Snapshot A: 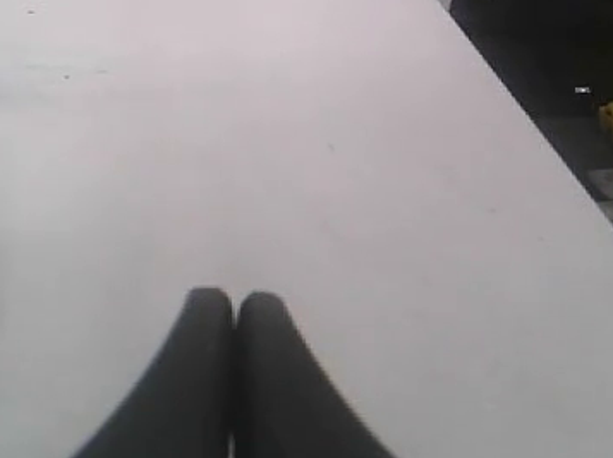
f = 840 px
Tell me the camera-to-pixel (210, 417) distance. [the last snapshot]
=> 8.6 centimeters.
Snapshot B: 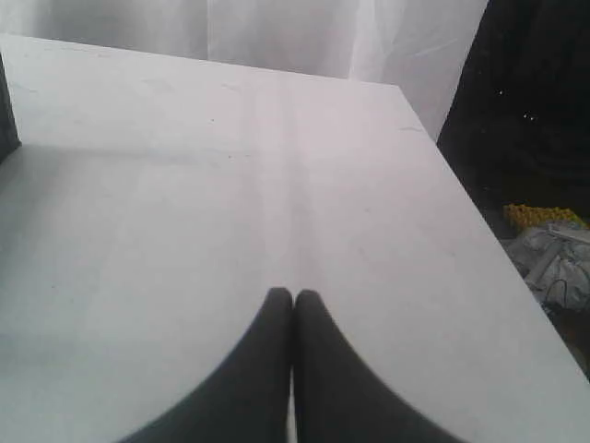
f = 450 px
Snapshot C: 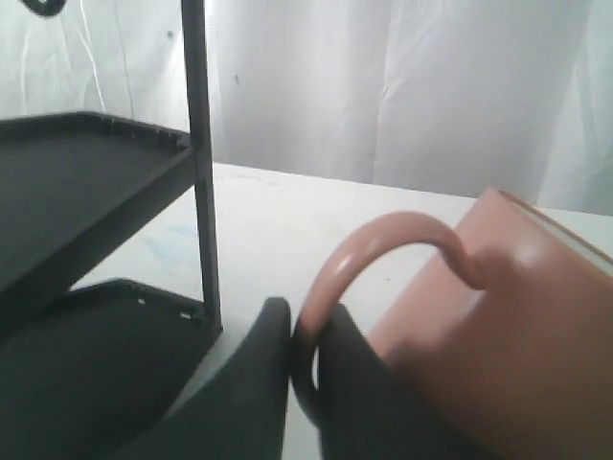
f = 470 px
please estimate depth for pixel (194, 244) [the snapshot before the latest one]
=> 36.3 centimeters from the camera.
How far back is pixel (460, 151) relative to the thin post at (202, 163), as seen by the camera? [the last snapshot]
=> Depth difference is 39.4 centimeters.
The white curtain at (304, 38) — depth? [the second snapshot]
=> Approximately 79.0 centimeters.
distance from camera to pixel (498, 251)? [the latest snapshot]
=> Estimated at 11.0 centimeters.
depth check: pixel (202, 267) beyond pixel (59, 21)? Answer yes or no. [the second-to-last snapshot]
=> no
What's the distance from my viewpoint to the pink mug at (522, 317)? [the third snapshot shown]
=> Around 10.2 centimeters.
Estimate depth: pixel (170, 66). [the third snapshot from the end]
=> It's about 49.0 centimeters away.
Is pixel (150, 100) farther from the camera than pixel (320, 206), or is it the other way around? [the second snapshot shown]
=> My answer is pixel (150, 100).
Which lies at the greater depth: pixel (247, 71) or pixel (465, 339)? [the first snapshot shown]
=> The more distant is pixel (247, 71).
